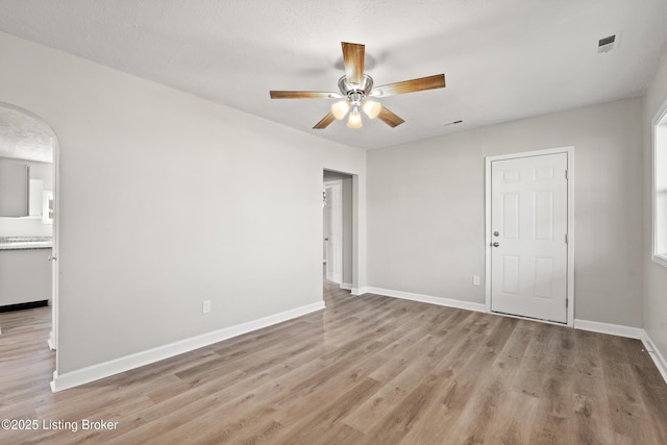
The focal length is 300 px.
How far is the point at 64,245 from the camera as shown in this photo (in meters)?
2.29

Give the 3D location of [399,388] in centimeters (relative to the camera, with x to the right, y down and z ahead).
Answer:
(50, 124, 228)

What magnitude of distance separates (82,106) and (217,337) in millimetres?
2380

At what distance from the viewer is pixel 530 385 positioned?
2312mm

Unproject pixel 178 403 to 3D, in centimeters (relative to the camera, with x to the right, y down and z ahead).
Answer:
(-106, 125, 208)

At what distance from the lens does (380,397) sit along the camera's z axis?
2.15 meters

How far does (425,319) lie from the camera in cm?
388

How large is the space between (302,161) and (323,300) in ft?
6.92

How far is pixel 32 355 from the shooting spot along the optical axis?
2.81 metres

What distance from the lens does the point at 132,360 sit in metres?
2.59

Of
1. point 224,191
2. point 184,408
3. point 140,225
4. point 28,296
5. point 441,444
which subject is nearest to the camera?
point 441,444

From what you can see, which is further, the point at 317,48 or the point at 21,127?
the point at 21,127

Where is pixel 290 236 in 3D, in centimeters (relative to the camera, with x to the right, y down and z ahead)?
(-57, 18, 402)

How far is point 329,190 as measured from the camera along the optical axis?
646cm

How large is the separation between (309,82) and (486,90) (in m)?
1.74

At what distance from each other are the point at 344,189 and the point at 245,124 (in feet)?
8.50

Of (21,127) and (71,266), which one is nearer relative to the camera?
(71,266)

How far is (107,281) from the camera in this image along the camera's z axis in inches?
98.2

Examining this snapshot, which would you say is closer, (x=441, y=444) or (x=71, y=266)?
(x=441, y=444)

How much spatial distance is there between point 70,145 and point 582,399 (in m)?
4.17

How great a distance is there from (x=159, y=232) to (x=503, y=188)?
408 cm

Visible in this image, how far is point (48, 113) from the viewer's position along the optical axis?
2229 mm

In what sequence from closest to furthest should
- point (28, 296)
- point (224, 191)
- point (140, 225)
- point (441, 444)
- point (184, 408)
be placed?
point (441, 444)
point (184, 408)
point (140, 225)
point (224, 191)
point (28, 296)
